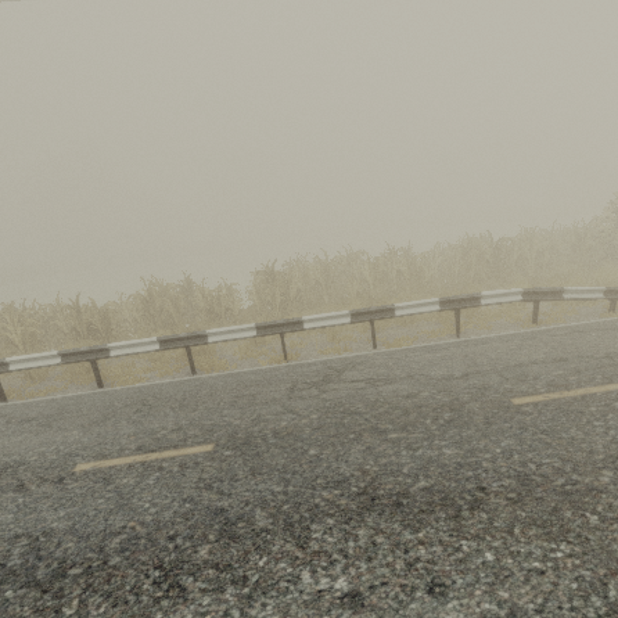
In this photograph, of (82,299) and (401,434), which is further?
(82,299)

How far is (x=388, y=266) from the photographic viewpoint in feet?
53.0

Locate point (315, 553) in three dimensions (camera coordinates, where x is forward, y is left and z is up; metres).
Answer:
(3.63, -0.05, -2.12)

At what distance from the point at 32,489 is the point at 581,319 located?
36.0 feet

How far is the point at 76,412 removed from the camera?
812 centimetres

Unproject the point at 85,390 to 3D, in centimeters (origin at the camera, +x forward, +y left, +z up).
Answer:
(1010, 486, -184)

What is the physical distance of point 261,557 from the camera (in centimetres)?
369

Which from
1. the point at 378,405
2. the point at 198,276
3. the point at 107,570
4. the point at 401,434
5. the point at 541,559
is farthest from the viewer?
the point at 198,276

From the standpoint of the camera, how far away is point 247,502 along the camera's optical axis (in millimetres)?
4488

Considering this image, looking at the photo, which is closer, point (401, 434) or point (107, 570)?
point (107, 570)

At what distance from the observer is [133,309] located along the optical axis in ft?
49.5

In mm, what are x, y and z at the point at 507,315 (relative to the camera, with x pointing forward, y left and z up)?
(11020, -5121, -179)

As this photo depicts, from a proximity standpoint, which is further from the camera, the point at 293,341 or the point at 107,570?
the point at 293,341

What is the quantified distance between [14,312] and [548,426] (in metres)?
15.5

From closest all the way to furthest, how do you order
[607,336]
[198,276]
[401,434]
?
1. [401,434]
2. [607,336]
3. [198,276]

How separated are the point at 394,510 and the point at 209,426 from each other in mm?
3407

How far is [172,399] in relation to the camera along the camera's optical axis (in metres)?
8.02

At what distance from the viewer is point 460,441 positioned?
4974 millimetres

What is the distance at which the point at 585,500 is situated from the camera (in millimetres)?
3667

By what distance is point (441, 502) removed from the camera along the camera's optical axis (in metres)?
3.98

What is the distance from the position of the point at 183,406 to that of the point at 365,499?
4.26 metres
